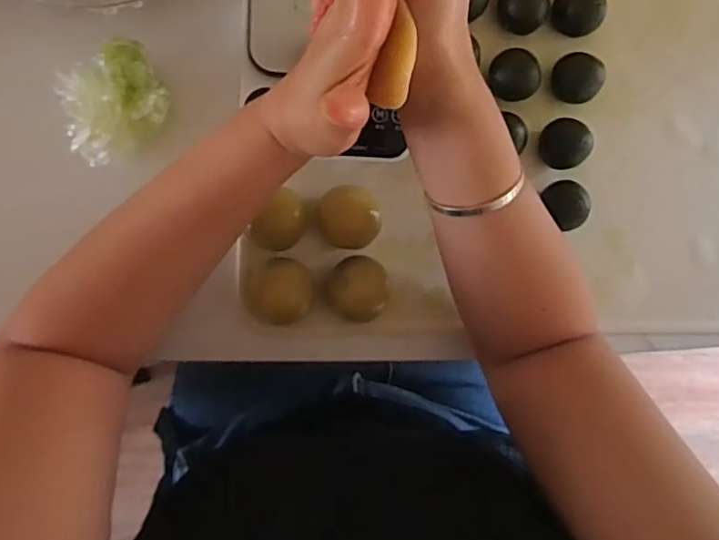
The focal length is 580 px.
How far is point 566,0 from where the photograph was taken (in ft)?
1.466

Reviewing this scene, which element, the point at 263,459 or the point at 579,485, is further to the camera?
the point at 263,459

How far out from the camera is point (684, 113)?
0.487 m

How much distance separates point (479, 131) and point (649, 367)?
3.625 feet

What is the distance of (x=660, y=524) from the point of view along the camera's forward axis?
0.278 meters

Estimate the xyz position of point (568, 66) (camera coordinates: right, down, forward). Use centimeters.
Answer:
(16.2, -15.7, 44.5)

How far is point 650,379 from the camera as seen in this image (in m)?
1.235

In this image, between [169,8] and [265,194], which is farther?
[169,8]

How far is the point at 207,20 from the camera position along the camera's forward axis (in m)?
0.439

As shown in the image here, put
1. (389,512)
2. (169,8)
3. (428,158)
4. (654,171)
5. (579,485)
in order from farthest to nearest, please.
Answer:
(389,512) → (654,171) → (169,8) → (428,158) → (579,485)

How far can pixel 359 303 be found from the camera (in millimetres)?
421

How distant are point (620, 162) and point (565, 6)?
0.432 feet

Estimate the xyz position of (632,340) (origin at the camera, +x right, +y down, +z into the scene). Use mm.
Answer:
(227, 58, 488)

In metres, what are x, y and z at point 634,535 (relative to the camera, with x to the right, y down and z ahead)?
(0.130, 0.126, 0.281)

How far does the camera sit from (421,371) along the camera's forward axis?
63.2cm

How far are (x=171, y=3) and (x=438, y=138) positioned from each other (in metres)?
0.255

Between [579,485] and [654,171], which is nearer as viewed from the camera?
[579,485]

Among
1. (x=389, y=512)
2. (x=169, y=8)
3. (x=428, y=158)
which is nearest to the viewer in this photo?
(x=428, y=158)

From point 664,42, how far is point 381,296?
32.4 centimetres

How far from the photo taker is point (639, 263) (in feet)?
1.599

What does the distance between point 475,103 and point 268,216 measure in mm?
171

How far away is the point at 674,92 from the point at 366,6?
354 mm

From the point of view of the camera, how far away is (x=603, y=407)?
1.077 ft
